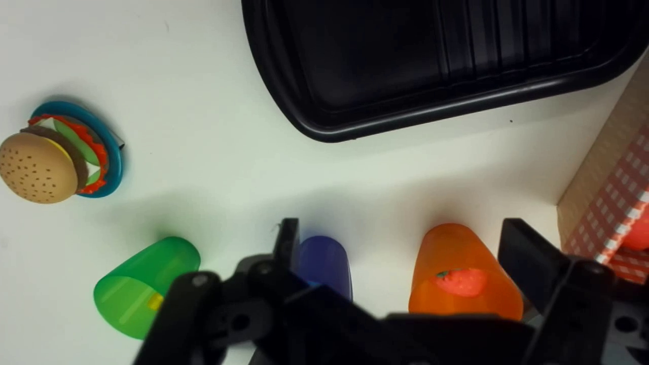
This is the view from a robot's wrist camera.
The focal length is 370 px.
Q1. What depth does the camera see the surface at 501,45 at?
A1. 26.3 cm.

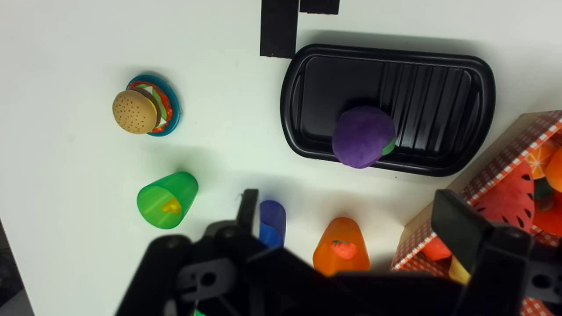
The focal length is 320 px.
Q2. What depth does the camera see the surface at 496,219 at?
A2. 31.7 cm.

